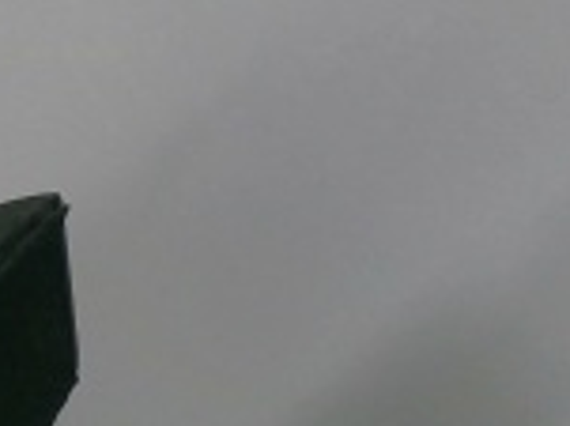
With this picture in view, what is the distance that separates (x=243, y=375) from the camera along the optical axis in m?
0.154

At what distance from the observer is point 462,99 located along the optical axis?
6.62 inches

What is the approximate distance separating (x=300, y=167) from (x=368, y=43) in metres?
0.034

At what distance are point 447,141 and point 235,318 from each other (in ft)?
0.181

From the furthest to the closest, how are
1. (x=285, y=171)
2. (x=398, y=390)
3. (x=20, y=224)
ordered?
1. (x=285, y=171)
2. (x=398, y=390)
3. (x=20, y=224)

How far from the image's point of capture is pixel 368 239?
160 mm

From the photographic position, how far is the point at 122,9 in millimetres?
204

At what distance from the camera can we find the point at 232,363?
0.155 m

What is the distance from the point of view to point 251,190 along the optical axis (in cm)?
17.1

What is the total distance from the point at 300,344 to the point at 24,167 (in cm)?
8.0

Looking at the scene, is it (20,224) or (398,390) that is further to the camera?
(398,390)

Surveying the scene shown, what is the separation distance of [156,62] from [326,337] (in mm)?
81

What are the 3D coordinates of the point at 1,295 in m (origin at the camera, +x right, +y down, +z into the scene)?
(-0.027, 0.008, 0.082)

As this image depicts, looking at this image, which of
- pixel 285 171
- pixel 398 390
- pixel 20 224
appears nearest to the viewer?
pixel 20 224

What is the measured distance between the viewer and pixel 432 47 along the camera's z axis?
17.6cm

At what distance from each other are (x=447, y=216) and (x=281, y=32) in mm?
62

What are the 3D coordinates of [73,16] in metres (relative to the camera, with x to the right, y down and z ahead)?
(-0.053, -0.049, 0.207)

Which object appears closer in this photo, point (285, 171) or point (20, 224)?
point (20, 224)

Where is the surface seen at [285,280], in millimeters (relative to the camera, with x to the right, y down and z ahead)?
(0, 13, 160)

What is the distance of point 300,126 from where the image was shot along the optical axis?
0.175 m

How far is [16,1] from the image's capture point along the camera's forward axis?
21.5cm

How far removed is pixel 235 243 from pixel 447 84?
55 millimetres
